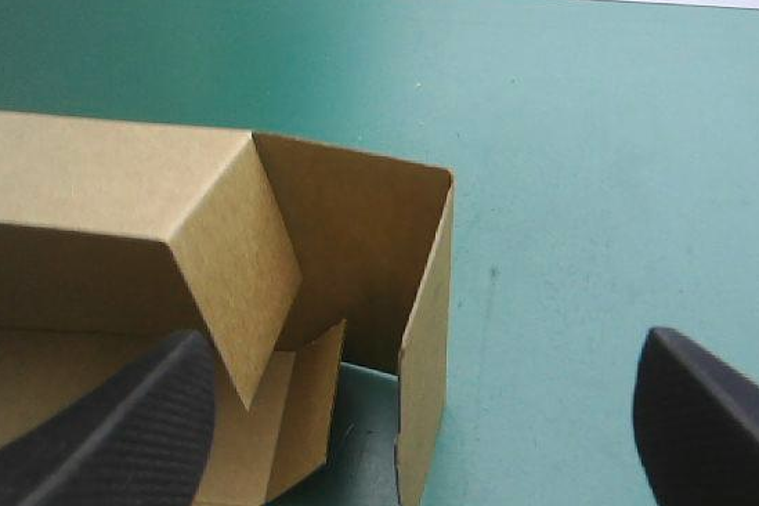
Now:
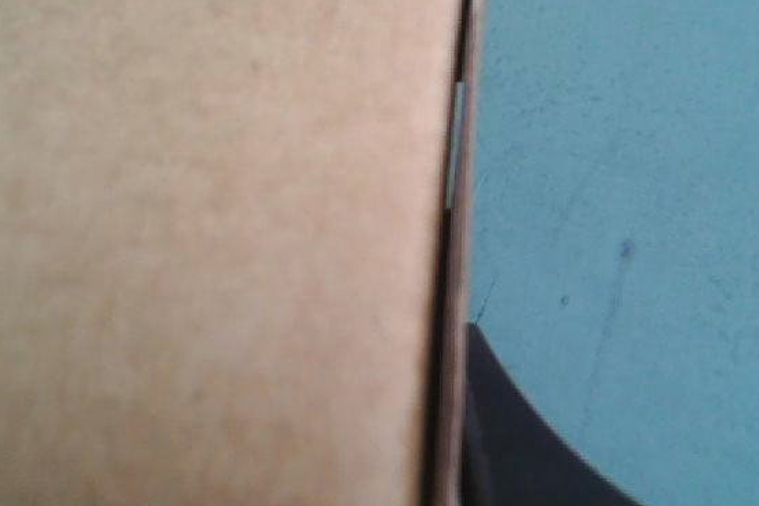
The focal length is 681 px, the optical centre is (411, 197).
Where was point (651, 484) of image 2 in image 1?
[525, 400]
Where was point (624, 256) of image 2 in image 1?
[492, 276]
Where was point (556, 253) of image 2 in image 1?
[451, 279]
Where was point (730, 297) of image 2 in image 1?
[558, 291]
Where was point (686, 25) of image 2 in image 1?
[512, 152]
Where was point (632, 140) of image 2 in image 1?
[489, 214]
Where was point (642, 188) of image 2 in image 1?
[498, 238]
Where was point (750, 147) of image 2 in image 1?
[558, 210]
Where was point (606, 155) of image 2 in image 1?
[474, 223]
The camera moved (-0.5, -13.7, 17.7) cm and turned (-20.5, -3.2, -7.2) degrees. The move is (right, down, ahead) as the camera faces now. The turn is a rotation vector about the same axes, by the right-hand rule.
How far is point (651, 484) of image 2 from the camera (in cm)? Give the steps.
Same point in image 1: (525, 400)
Lens distortion: small
With the camera's turn undone = (525, 400) rotated by (20.5, 3.2, 7.2) degrees = (548, 166)
Parallax in y = 166 - 484 = -318 px
Pixels from centre = 166 - 197 = -31 px
Depth = (focal length × move down - pixels from centre × move ahead) / parallax = (681 × (-13.7) - (-31) × 17.7) / (-318) = (-9329.7 - (-548.7)) / (-318) = -8781 / (-318) = 27.6 cm
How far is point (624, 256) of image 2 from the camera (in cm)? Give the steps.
Same point in image 1: (492, 276)
Lens distortion: small
With the camera's turn undone = (492, 276) rotated by (20.5, 3.2, 7.2) degrees = (538, 41)
Parallax in y = 41 - 256 = -215 px
Pixels from centre = 41 - 197 = -156 px
Depth = (focal length × move down - pixels from centre × move ahead) / parallax = (681 × (-13.7) - (-156) × 17.7) / (-215) = (-9329.7 - (-2761.2)) / (-215) = -6568.5 / (-215) = 30.6 cm
